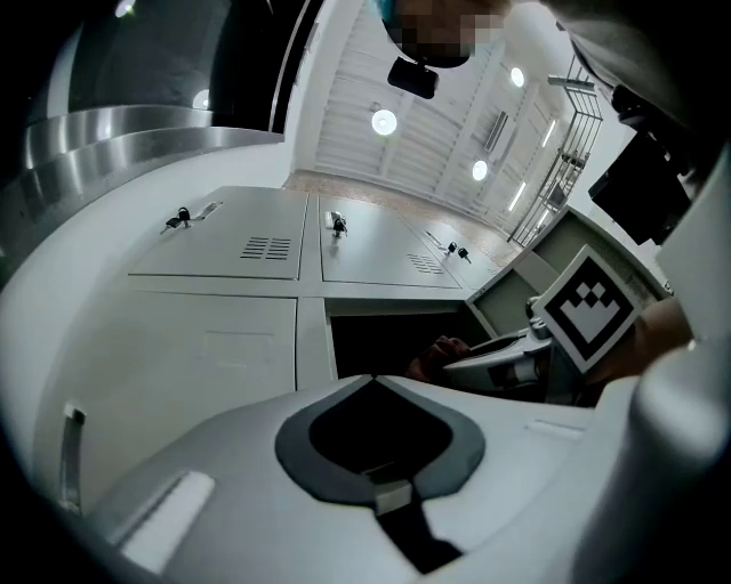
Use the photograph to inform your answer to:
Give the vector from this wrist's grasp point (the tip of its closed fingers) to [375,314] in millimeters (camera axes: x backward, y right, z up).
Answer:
(-118, 3, 20)

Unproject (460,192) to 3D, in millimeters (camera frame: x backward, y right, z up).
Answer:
(-3595, 2310, 2393)

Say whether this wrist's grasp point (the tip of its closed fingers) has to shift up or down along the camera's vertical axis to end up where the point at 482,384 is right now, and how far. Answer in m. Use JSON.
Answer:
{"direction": "down", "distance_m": 0.034}

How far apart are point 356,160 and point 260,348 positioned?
3.965m

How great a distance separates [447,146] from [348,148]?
213.5 cm

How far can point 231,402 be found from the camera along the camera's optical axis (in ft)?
0.316

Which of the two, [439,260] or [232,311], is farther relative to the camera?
[439,260]

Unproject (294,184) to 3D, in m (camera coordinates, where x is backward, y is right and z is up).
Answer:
(-2.132, -1.036, 1.506)

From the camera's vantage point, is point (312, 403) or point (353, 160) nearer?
point (312, 403)

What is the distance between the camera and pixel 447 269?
36.1cm

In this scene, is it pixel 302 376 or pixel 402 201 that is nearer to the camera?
pixel 302 376

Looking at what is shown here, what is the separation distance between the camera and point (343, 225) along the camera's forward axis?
1.045 feet

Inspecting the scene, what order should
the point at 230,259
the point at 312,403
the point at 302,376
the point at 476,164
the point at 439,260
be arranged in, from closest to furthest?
the point at 312,403 < the point at 302,376 < the point at 230,259 < the point at 439,260 < the point at 476,164

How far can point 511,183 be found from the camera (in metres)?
3.330

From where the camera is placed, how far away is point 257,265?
0.209m

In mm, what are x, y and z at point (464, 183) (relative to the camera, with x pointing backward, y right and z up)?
(-3456, 2360, 2581)

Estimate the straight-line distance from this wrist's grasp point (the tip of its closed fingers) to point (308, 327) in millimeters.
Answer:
89

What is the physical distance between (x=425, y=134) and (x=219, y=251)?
428.3cm

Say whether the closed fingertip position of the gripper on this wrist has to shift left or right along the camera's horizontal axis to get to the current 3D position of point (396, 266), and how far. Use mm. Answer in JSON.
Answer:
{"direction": "right", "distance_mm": 46}

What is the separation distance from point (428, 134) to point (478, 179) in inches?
66.26

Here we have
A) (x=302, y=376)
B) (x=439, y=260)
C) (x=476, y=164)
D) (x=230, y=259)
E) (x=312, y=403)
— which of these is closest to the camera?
(x=312, y=403)

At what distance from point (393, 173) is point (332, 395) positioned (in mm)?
4143

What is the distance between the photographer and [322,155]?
9.358 feet

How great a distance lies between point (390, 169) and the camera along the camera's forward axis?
10.549 feet

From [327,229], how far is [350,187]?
111.25 inches

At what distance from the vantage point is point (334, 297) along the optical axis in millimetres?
209

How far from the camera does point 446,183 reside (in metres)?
3.460
